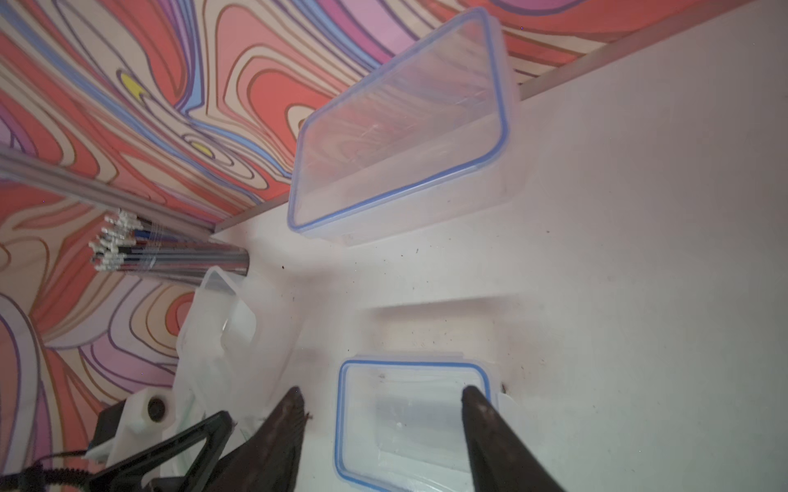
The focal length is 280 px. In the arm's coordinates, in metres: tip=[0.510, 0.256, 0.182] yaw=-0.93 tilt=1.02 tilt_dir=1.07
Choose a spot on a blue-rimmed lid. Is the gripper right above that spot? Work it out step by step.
Blue-rimmed lid: at (400, 448)
Going straight down, the gripper lands at: (497, 392)
Gap right in the picture ≈ -0.093 m
Gap up in the picture ≈ -0.046 m
Picture right, in the arm's axes = (cos(yaw), sin(yaw)) = (cos(-0.93), sin(-0.93)) = (0.598, -0.802)
Picture up, in the arm's axes = (-sin(yaw), cos(yaw)) = (0.802, 0.598)
Move = gap right * picture right + gap up * picture up = -0.093 * (0.598, -0.802) + (-0.046) * (0.802, 0.598) = (-0.093, 0.047) m
Target = tip + move = (0.510, 0.256) + (-0.093, 0.047) = (0.417, 0.303) m
Length of the move = sqrt((-0.093)^2 + 0.047^2) = 0.104 m
Lined up (within 0.02 m)? 0.104 >= 0.02, so no
